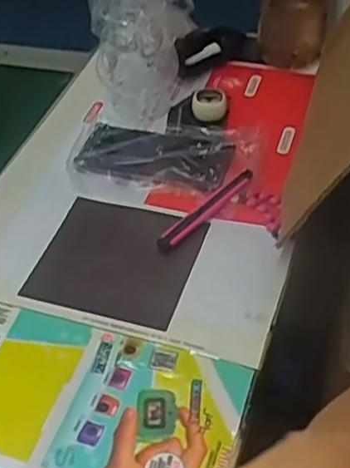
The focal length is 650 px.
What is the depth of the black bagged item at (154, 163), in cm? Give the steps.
Endpoints: (80, 147), (257, 164)
Real size: about 19.4 cm
Size in the image = sqrt((257 - 80)^2 + (164 - 147)^2) = 178 px
Distance = focal length * real size / size in the image = 650 * 19.4 / 178 = 70.8 cm
